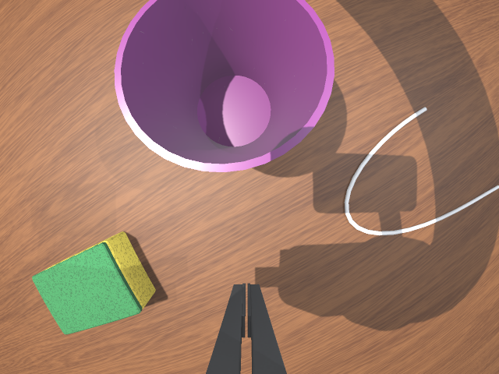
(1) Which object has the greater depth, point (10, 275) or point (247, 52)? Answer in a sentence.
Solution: Point (10, 275) is the farther one.
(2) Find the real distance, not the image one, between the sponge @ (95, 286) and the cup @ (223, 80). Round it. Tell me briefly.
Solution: About 0.18m, straight-line.
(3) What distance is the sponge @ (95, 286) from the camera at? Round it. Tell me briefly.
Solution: 0.17m, roughly.
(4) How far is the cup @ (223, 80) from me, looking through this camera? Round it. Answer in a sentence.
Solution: It's roughly 0.20m from the lens.
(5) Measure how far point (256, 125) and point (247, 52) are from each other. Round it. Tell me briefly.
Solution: Roughly 0.06m.
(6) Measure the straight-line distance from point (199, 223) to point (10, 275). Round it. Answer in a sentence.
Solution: It comes to 0.24m.
